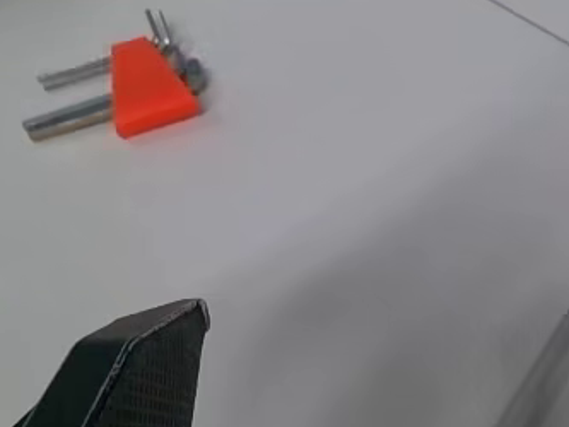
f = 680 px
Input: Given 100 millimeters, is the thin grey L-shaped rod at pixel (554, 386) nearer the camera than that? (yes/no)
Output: No.
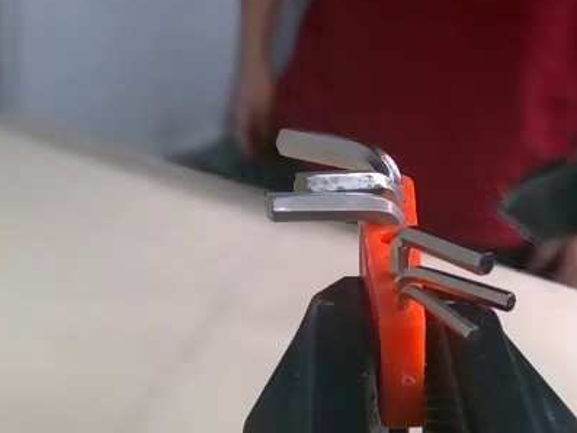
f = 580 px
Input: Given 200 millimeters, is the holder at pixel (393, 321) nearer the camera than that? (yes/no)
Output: Yes.
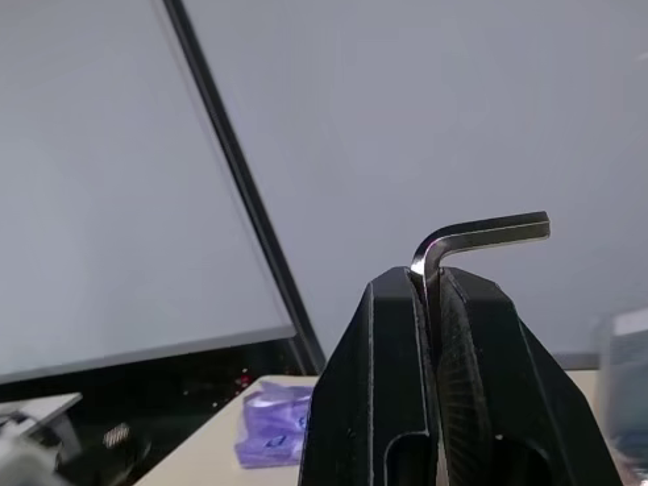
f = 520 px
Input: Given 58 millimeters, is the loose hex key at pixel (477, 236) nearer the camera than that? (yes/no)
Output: No.
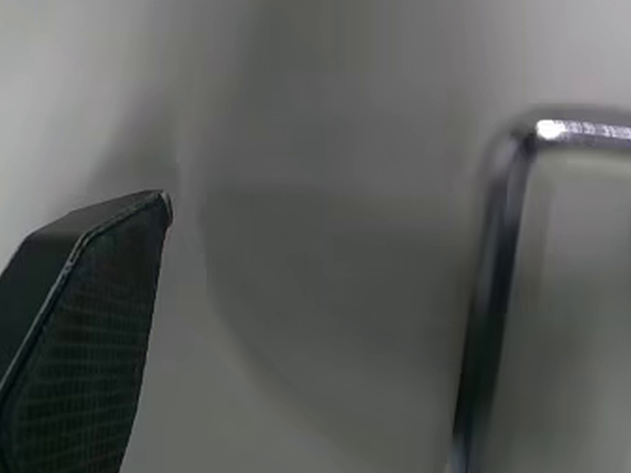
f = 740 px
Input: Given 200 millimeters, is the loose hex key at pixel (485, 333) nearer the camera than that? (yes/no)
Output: Yes.
